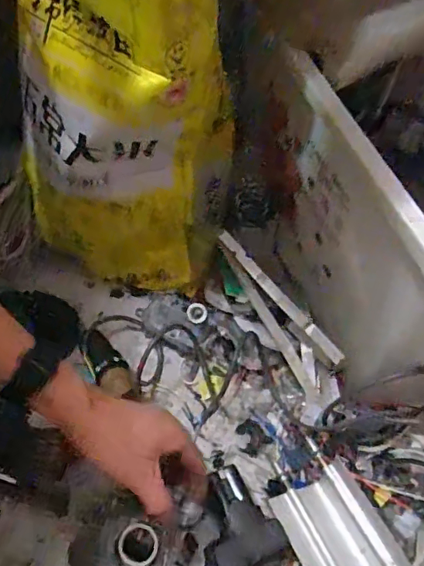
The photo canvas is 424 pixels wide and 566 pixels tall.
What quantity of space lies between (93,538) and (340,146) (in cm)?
46.2

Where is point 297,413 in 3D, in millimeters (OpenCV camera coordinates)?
(105, 160, 624)

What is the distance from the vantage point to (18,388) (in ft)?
1.934

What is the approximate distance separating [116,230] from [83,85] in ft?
0.703

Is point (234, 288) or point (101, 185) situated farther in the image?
point (234, 288)

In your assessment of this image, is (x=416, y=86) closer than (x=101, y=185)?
Yes

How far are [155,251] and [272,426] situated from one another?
0.262 metres

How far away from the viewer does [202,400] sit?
24.95 inches

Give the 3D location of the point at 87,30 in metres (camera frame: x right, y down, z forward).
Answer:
(-0.106, -0.213, 0.446)

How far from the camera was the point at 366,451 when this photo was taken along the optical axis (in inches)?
23.78

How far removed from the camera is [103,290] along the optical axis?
729 mm

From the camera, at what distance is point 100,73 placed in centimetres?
44.9

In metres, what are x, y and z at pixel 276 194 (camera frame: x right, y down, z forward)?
(0.069, -0.095, 0.567)

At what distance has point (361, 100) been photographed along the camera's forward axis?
0.532m

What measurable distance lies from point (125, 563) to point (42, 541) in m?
0.097

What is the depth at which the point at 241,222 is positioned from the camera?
0.618m

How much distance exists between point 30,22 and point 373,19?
0.304 metres

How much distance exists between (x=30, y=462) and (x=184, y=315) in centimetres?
25.2

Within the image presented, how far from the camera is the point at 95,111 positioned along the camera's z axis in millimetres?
473

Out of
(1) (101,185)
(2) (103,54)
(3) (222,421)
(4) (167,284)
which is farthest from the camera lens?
(4) (167,284)

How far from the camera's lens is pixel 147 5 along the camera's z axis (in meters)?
0.388

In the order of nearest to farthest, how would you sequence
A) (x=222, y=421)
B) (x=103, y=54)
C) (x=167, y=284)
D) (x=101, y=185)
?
(x=103, y=54)
(x=101, y=185)
(x=222, y=421)
(x=167, y=284)

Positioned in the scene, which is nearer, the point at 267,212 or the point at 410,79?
the point at 410,79
